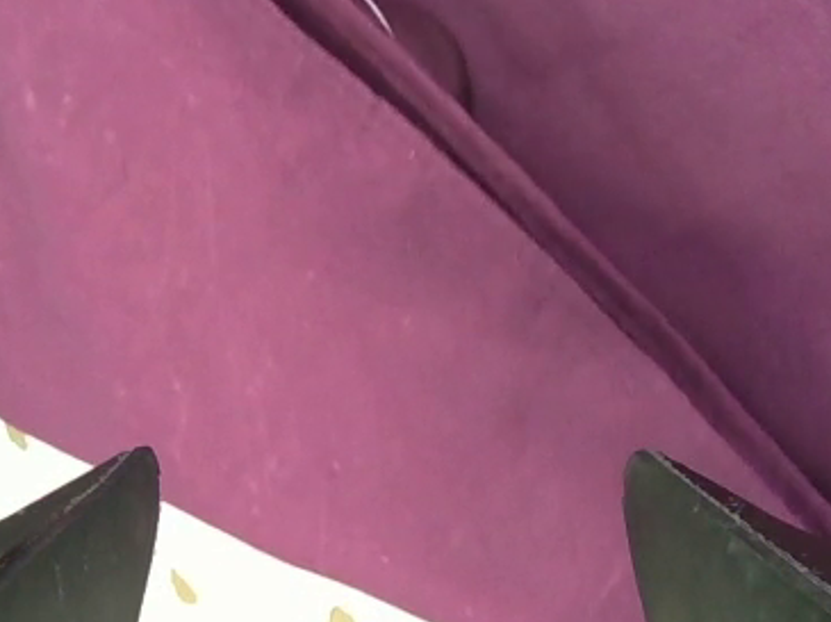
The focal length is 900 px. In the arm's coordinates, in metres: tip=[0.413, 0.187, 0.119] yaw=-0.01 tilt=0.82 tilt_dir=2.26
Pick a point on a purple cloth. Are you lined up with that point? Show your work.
Purple cloth: at (78, 140)
Spot straight below the gripper: (559, 378)
Offset right in the image ≈ -0.147 m
Offset up in the image ≈ 0.050 m
Image right, in the arm's axes = (cos(yaw), sin(yaw)) = (cos(-0.01), sin(-0.01)) = (1.000, -0.010)
Image up, in the arm's axes = (-sin(yaw), cos(yaw)) = (0.010, 1.000)
Move = offset right · image right + offset up · image up = -0.147 · (1.000, -0.010) + 0.050 · (0.010, 1.000) = (-0.146, 0.051) m
Goal = tip + move = (0.413, 0.187) + (-0.146, 0.051) = (0.267, 0.238) m
Length of the move = √((-0.146)² + 0.051²) = 0.155 m
Lined up (within 0.02 m)? 0.155 ≥ 0.02, so no
